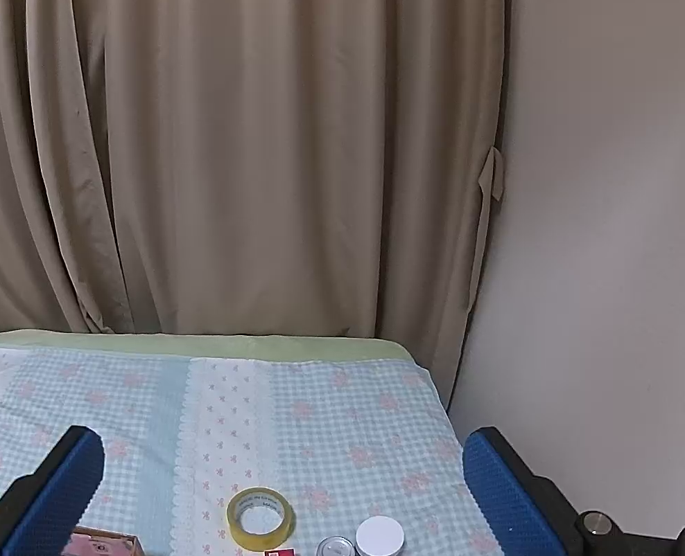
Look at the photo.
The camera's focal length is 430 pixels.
How far back from the lens is the spot at pixel column 613, row 373? Answer: ~54.9 cm
Is the camera more than 40 cm away from the spot at pixel column 111, row 469? Yes or no? Answer: yes
Any idea how far the spot at pixel column 58, row 219 is from the spot at pixel column 111, row 469? Answer: ~58.5 cm
